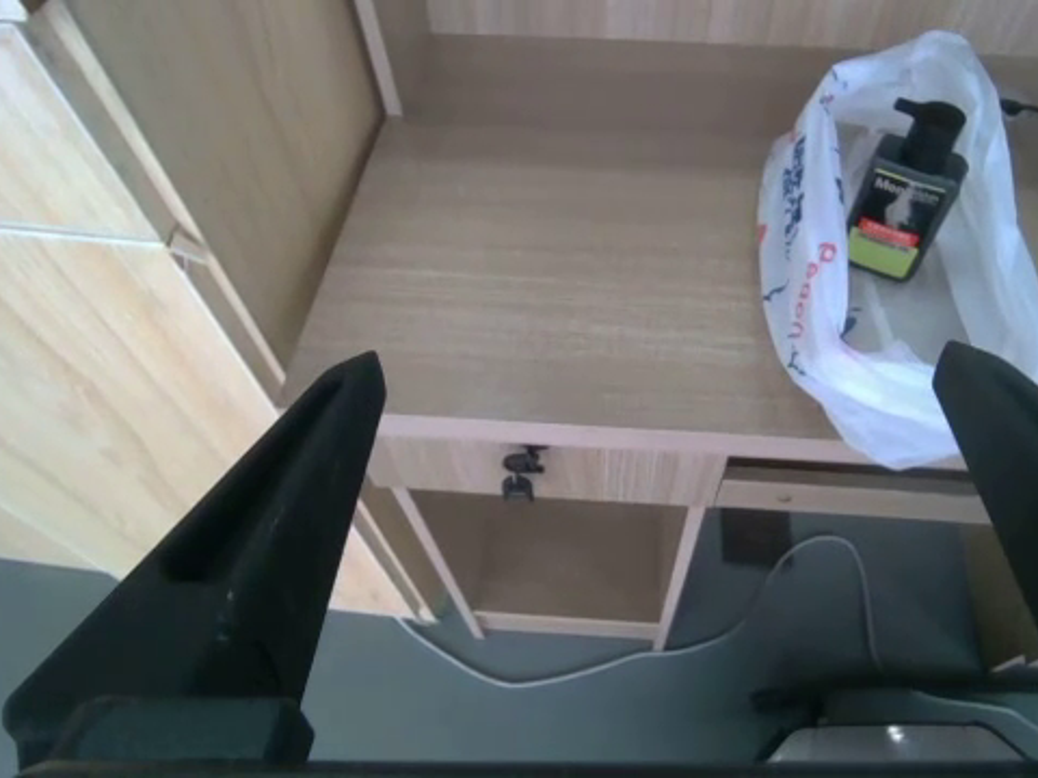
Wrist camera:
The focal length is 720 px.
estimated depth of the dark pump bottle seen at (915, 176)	48.4 cm.
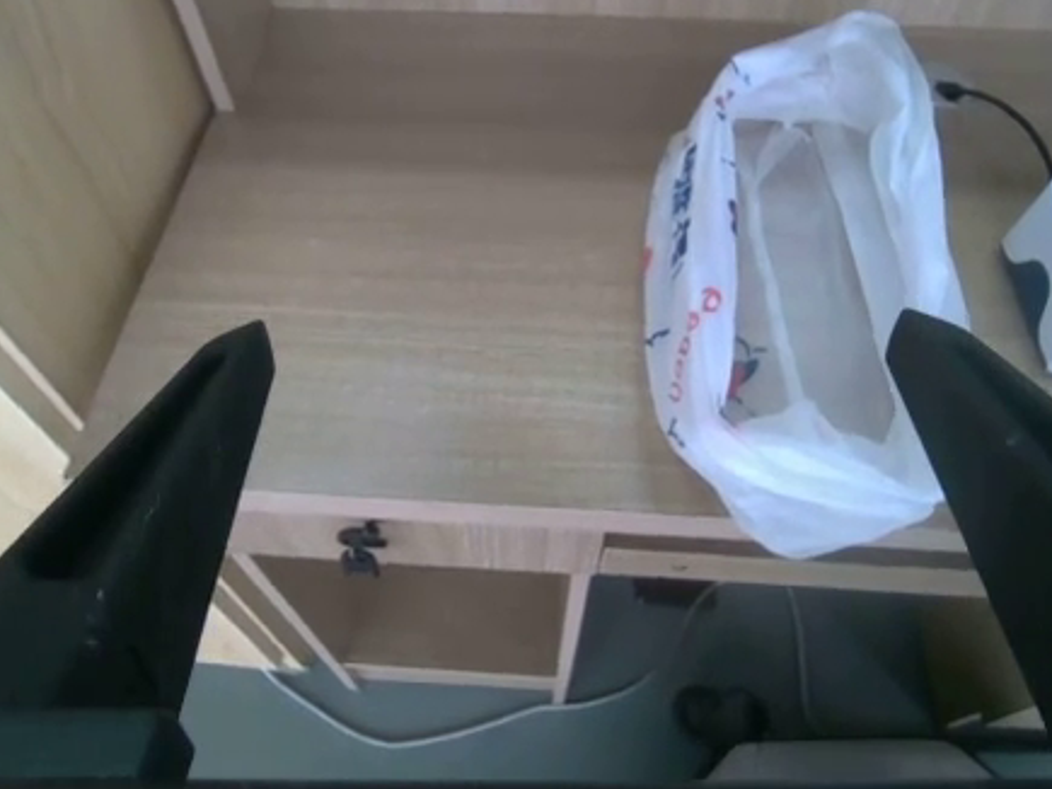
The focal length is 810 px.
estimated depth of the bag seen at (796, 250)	55.0 cm.
